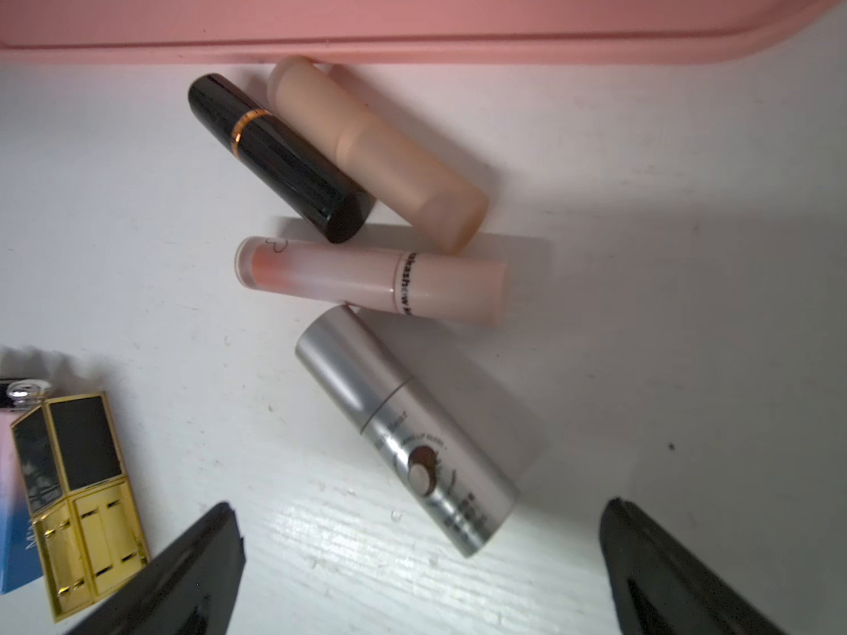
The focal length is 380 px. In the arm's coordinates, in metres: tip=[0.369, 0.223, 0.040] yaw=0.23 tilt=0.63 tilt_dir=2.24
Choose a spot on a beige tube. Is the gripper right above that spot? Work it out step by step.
Beige tube: at (401, 174)
Spot straight below the gripper: (432, 508)
Error right in the image ≈ -0.010 m
Error up in the image ≈ 0.089 m
Image right, in the arm's axes = (cos(yaw), sin(yaw)) = (cos(0.23), sin(0.23)) = (0.974, 0.228)
Image up, in the arm's axes = (-sin(yaw), cos(yaw)) = (-0.228, 0.974)
Move = error right × image right + error up × image up = -0.010 × (0.974, 0.228) + 0.089 × (-0.228, 0.974) = (-0.030, 0.084) m
New position = tip + move = (0.369, 0.223) + (-0.030, 0.084) = (0.339, 0.307) m
Distance to move = √((-0.030)² + 0.084²) = 0.089 m
Lined up (within 0.02 m)? 0.089 ≥ 0.02, so no
